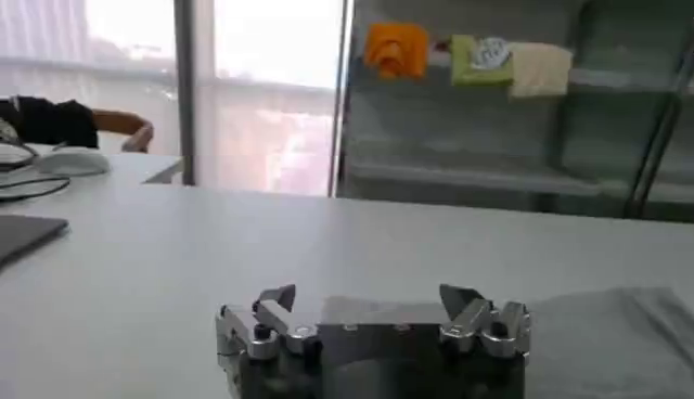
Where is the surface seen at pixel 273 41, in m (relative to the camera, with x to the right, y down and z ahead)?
(-0.326, -0.710, 1.560)

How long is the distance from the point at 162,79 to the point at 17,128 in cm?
56.3

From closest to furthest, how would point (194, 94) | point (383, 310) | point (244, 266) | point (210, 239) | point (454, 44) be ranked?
point (383, 310) → point (244, 266) → point (210, 239) → point (454, 44) → point (194, 94)

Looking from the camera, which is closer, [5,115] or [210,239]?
[210,239]

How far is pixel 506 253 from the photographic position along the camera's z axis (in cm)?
47.5

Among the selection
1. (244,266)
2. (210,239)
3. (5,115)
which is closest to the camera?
(244,266)

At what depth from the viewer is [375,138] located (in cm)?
151.2

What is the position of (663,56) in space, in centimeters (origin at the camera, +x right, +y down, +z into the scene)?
(94.6, -44.2, 107.0)

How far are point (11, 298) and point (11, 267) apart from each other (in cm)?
6.0

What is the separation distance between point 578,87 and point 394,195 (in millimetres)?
766

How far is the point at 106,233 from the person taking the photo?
412 mm

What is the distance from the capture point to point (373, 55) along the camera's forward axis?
1.053 metres

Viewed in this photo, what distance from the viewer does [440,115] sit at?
149.2 cm

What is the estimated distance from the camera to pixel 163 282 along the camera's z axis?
331 millimetres

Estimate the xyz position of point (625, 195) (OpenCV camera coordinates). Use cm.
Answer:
(90.3, -2.7, 115.7)

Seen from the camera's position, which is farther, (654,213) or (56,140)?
(654,213)

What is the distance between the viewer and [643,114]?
3.659ft

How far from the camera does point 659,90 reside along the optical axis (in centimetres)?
106.8

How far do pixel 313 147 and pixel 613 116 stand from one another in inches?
46.35

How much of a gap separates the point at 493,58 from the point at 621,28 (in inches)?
21.29

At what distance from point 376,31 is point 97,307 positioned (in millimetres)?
994

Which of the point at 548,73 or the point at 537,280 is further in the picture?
the point at 548,73

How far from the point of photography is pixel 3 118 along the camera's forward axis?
1.272 metres
